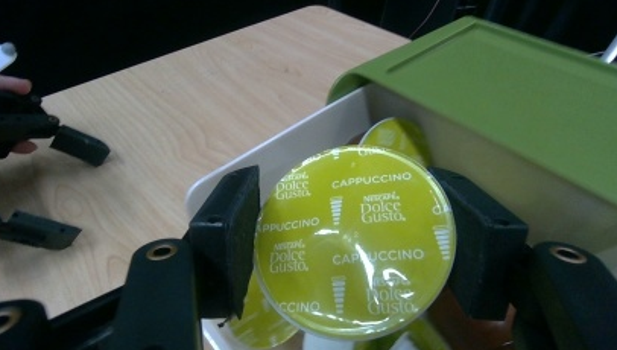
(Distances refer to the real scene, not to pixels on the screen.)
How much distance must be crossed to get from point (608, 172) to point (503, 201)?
0.046m

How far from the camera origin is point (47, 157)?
0.306 metres

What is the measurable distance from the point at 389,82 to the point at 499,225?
0.360 feet

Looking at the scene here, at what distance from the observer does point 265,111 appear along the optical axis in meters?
0.365

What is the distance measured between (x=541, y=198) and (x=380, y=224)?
11.3 cm

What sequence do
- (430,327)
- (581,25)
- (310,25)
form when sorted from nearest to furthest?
(430,327) < (310,25) < (581,25)

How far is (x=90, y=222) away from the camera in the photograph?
0.256 meters

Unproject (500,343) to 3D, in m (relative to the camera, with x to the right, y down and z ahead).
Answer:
(0.069, 0.061, 0.118)

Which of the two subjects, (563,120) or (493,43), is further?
(493,43)

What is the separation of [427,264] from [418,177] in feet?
0.071

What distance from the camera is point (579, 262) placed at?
6.3cm

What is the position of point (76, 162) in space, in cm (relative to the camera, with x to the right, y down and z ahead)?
(-21.4, -1.2, 30.3)

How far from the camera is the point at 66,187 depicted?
0.923 ft

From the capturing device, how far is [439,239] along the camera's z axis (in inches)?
3.16

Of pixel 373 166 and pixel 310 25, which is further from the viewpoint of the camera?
pixel 310 25

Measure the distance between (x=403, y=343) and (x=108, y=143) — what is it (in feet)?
1.028

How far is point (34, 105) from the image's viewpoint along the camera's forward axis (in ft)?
0.874

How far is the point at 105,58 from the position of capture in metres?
0.615

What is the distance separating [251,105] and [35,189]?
0.699ft

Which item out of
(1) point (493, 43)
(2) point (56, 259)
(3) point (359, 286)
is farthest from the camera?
(2) point (56, 259)

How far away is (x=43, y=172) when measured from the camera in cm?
29.2

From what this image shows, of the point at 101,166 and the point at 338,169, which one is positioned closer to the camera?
the point at 338,169

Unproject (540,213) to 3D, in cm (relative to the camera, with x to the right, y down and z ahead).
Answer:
(11.1, 1.9, 15.7)
